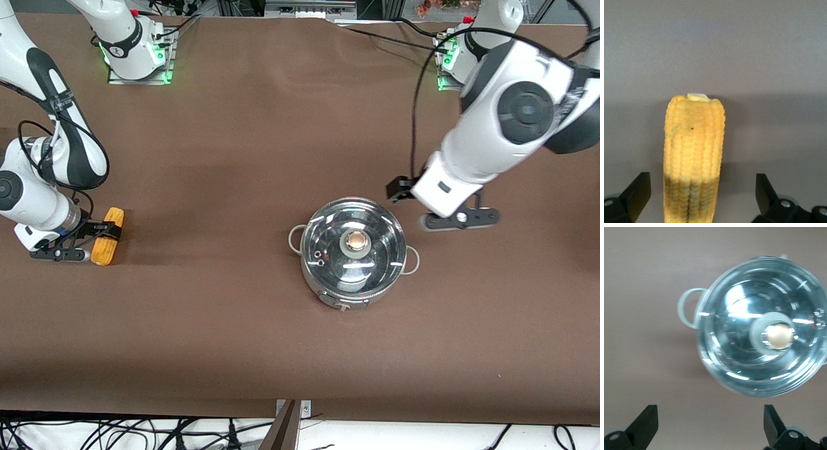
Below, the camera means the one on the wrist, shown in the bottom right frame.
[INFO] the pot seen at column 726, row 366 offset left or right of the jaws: Right: 1.7 cm
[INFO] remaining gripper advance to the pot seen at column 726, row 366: 19.0 cm
